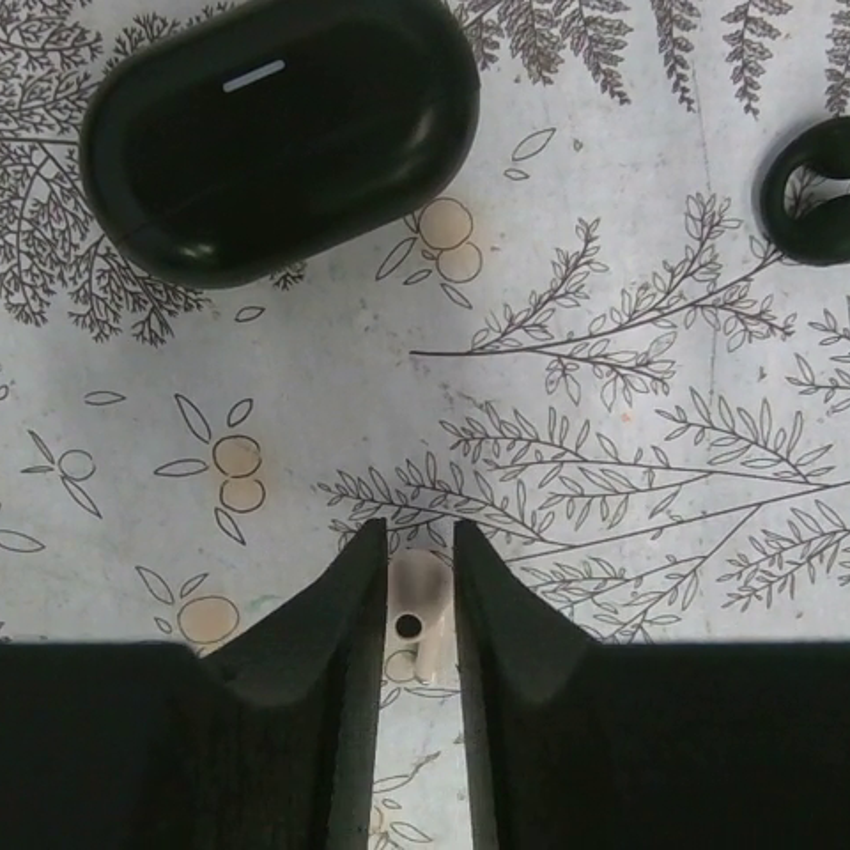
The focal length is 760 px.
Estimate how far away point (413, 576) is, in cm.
16.2
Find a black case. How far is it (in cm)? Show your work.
Position in the image: (277, 133)
Edge pixels: (94, 209), (468, 48)
Apparent size = sqrt((468 - 94)^2 + (209 - 48)^2) = 407 px
Physical size: about 6.5 cm
Depth = focal length * physical size / apparent size = 760 * 6.5 / 407 = 12.1 cm
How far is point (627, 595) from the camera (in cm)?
16.7
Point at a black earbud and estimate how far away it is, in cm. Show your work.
Position in the image: (845, 231)
Edge pixels: (819, 124), (832, 263)
Apparent size = sqrt((832 - 819)^2 + (263 - 124)^2) = 140 px
Physical size: about 2.6 cm
Depth = focal length * physical size / apparent size = 760 * 2.6 / 140 = 14.1 cm
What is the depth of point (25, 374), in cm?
14.5
